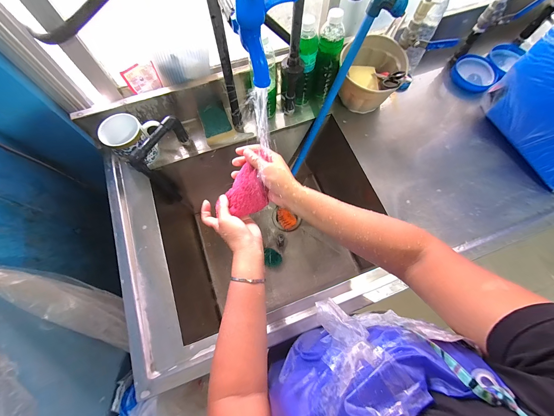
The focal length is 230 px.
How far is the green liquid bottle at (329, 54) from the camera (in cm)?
58.4
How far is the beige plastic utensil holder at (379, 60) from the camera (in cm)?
63.7
